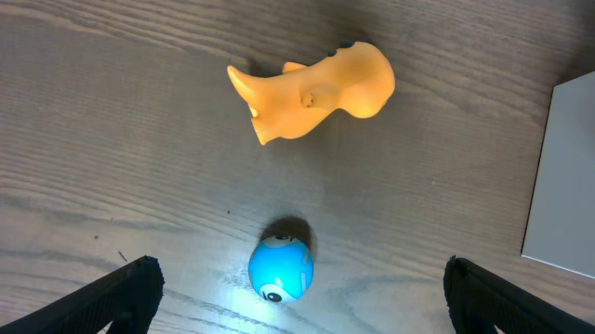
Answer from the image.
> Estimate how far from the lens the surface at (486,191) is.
The camera is 31.5 centimetres from the surface at (486,191).
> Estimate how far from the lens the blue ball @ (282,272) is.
The camera is 24.9 centimetres from the blue ball @ (282,272).
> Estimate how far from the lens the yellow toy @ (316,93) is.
The camera is 23.9 centimetres from the yellow toy @ (316,93).
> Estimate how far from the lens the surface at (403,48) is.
The camera is 32.2 centimetres from the surface at (403,48).
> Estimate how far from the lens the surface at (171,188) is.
The camera is 30.9 centimetres from the surface at (171,188).
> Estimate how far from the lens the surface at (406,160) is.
The camera is 31.6 centimetres from the surface at (406,160).
